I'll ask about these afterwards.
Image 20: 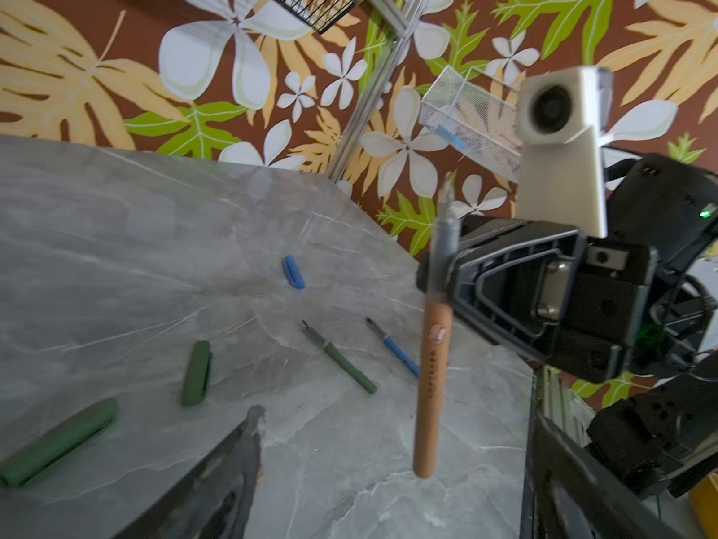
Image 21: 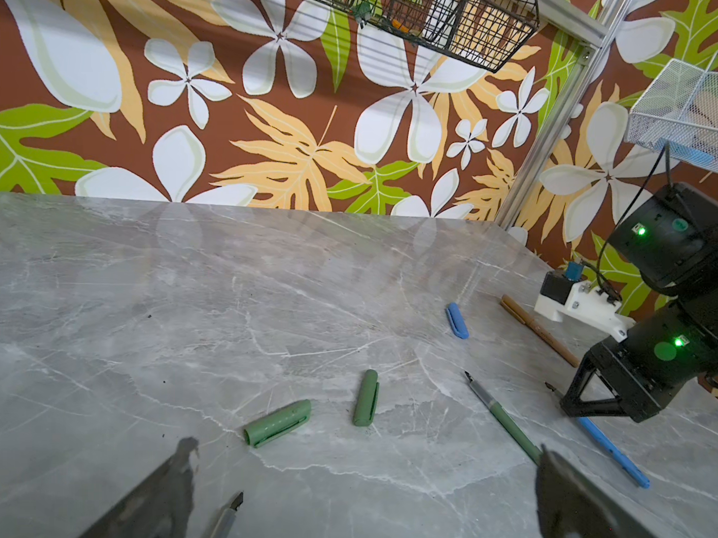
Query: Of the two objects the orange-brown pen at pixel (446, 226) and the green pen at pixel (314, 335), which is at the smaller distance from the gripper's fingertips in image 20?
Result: orange-brown pen
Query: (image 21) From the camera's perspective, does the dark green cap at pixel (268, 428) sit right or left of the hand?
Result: left
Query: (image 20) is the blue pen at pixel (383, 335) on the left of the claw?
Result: yes
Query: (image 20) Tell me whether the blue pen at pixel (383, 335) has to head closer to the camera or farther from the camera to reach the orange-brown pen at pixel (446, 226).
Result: closer
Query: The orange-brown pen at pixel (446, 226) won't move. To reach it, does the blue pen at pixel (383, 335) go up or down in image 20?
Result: up
